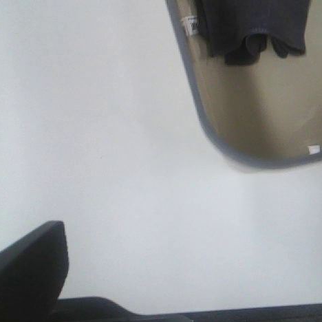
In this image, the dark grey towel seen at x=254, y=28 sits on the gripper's right.
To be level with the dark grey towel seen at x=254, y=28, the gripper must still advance 31 centimeters.
